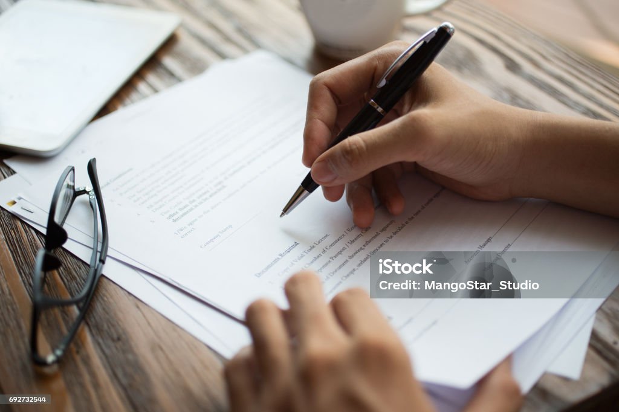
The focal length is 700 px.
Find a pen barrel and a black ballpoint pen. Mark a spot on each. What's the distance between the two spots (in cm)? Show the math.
Pen barrel: at (349, 130), depth ≈ 38.6 cm
Black ballpoint pen: at (385, 96), depth ≈ 38.2 cm
Difference across the image ≈ 2.7 cm
Depth difference = 38.6 - 38.2 = 0.4 cm
Straight-line distance = √(difference across the image² + depth difference²) = √(2.7² + 0.4²) = 2.7 cm
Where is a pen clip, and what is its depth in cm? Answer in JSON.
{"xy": [404, 54], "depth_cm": 39.0}
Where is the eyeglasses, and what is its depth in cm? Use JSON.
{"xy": [49, 262], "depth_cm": 34.7}
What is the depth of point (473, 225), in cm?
38.0
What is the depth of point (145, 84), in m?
0.503
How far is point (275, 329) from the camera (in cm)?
31.1
